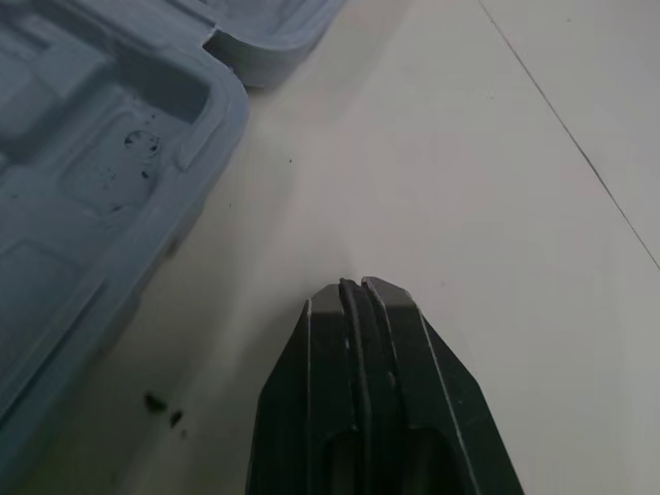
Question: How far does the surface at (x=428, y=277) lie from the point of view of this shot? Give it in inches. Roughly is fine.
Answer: Its depth is about 5 in.

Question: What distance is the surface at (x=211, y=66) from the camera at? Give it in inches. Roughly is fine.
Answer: Roughly 4 in from the viewpoint.

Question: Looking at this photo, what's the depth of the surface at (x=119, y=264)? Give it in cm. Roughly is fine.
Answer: Looks like 8 cm.

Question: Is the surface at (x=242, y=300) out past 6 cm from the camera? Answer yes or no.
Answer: Yes.

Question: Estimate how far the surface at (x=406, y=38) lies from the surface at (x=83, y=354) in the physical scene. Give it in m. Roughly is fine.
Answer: Just about 0.16 m.

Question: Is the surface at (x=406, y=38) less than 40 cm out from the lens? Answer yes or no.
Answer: Yes.

